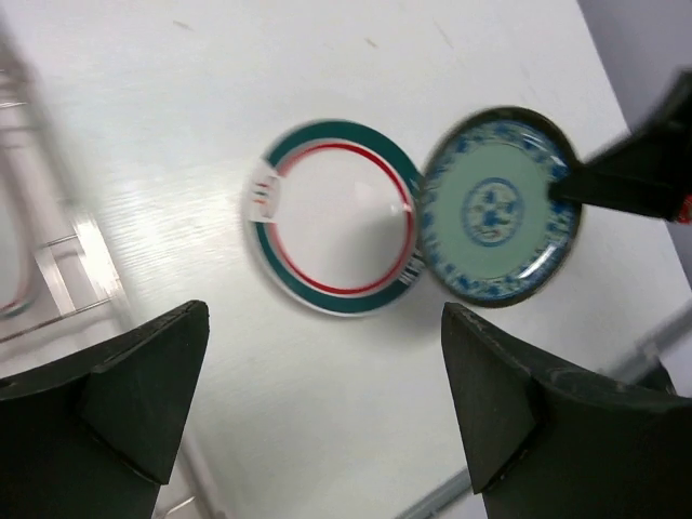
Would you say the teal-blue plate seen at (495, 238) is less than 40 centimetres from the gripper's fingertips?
yes
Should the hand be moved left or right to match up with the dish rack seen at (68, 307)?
left
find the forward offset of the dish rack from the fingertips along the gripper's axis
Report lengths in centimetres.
10.2
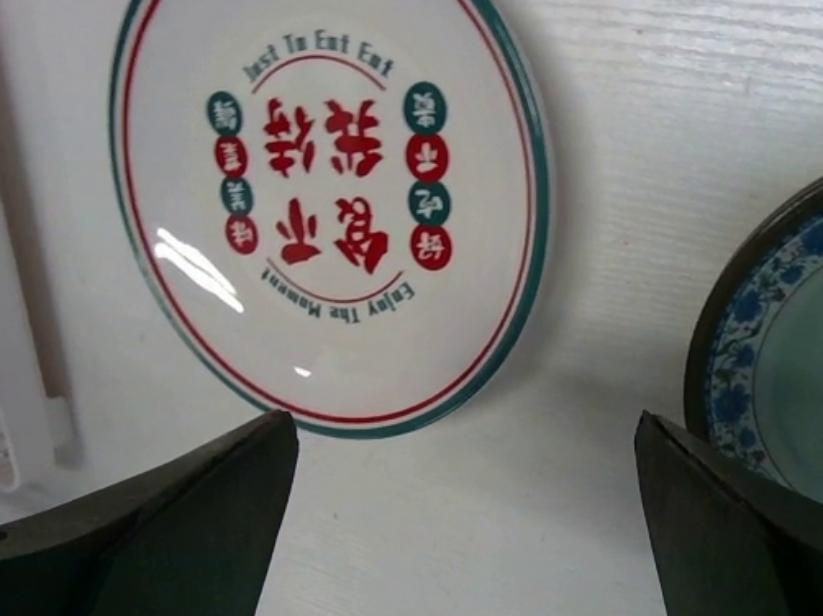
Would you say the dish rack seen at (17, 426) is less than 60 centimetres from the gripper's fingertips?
yes
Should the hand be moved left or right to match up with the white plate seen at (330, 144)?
left
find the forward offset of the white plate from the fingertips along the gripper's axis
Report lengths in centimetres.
13.8
